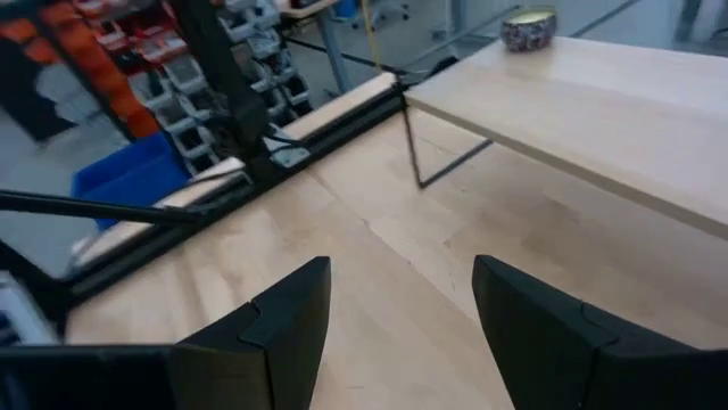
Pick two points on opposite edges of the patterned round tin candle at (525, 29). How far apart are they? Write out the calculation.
Real size ≈ 6.0 cm
Endpoints: (501, 29), (555, 29)
Size in pixels = 555 - 501 = 54 px
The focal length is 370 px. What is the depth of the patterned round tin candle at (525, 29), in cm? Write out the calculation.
Depth = focal length · real size / size in pixels = 370 · 6.0 / 54 = 41.1 cm
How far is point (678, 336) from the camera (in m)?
0.308
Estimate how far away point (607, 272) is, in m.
0.365
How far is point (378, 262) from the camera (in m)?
0.456
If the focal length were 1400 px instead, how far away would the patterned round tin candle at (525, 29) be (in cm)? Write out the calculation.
Depth = focal length · real size / size in pixels = 1400 · 6.0 / 54 = 155.6 cm
